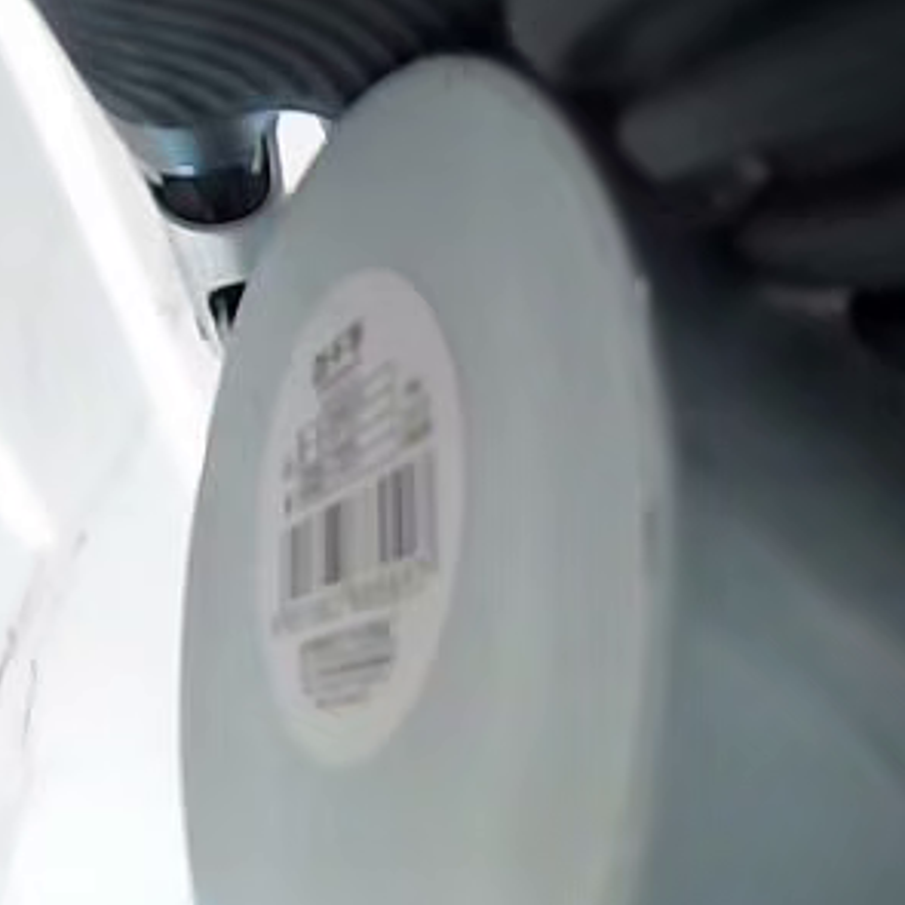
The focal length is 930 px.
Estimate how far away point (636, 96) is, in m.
0.06
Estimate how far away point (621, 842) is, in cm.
6.0
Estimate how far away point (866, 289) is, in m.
0.07
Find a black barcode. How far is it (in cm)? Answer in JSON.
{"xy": [375, 526], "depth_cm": 8.3}
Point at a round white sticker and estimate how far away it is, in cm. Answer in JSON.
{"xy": [363, 449], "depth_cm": 8.5}
